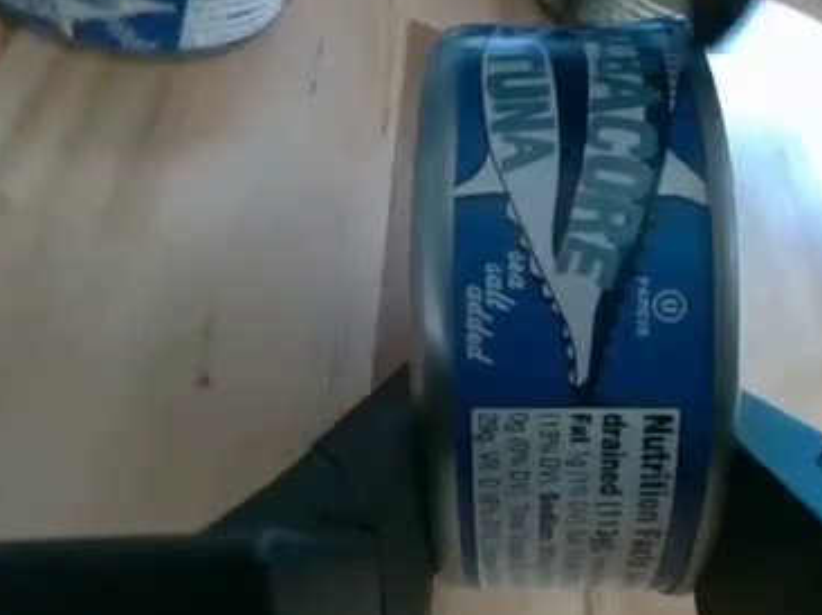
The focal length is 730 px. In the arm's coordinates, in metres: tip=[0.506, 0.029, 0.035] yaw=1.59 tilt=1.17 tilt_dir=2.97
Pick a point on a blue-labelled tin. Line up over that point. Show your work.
Blue-labelled tin: at (571, 306)
Going straight down, the gripper lands at: (562, 385)
Offset right in the picture ≈ -0.016 m
Offset up in the picture ≈ -0.015 m, after correcting for the viewing angle (in raw pixels, the point is above the landing spot)
Picture right, in the arm's axes = (cos(yaw), sin(yaw)) = (cos(1.59), sin(1.59)) = (-0.019, 1.000)
Picture up, in the arm's axes = (-sin(yaw), cos(yaw)) = (-1.000, -0.019)
Move = offset right × picture right + offset up × picture up = -0.016 × (-0.019, 1.000) + (-0.015) × (-1.000, -0.019) = (0.015, -0.016) m
Target = tip + move = (0.506, 0.029) + (0.015, -0.016) = (0.521, 0.013) m
Distance to move = √(0.015² + (-0.016)²) = 0.022 m
Lined up before the move (within 0.02 m)? 0.022 ≥ 0.02, so no
